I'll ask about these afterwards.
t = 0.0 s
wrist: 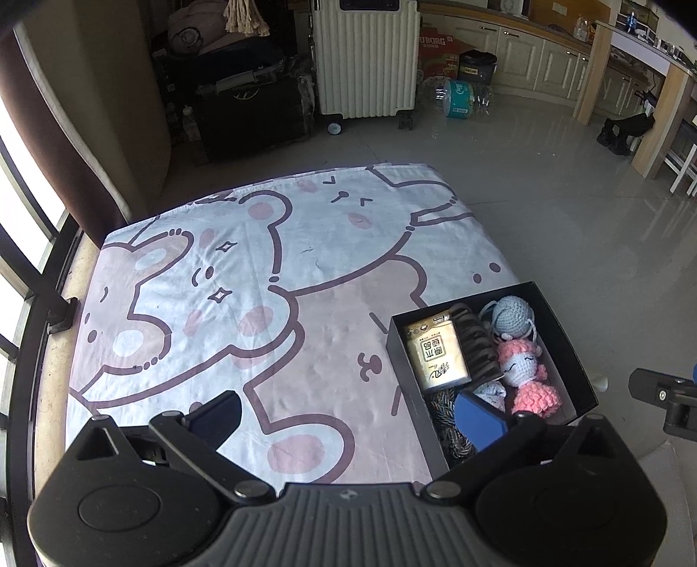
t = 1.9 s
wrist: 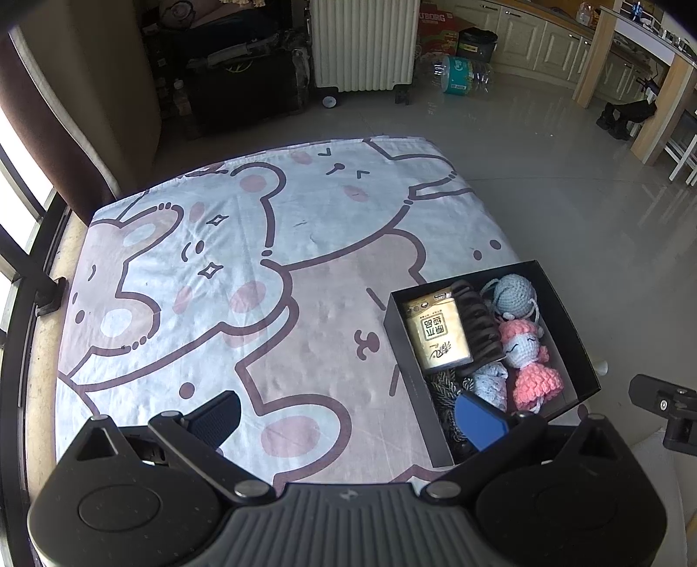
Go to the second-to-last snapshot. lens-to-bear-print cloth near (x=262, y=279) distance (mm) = 459
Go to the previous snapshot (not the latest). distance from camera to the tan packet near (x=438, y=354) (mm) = 313
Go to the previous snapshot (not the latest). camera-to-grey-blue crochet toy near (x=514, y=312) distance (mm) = 343
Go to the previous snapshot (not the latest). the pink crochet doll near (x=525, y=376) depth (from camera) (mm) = 323
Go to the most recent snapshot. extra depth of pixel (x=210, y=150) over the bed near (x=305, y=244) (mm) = 414
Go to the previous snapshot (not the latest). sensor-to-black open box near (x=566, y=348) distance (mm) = 321
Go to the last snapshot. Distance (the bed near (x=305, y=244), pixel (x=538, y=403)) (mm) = 356
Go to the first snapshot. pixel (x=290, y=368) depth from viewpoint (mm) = 384
